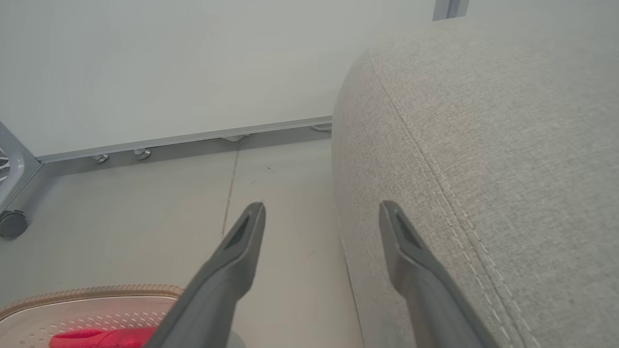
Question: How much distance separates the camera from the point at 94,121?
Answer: Estimated at 619 millimeters.

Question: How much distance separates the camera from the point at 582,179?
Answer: Estimated at 117 millimeters.

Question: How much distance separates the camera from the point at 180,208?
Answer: Estimated at 597 millimeters.

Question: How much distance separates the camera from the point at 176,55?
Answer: Estimated at 538 millimeters.

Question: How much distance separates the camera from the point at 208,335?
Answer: Estimated at 62 millimeters.

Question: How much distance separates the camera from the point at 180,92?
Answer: Estimated at 596 millimeters.

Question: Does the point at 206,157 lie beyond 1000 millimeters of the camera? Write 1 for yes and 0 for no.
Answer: 0

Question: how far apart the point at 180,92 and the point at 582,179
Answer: roughly 642 millimeters

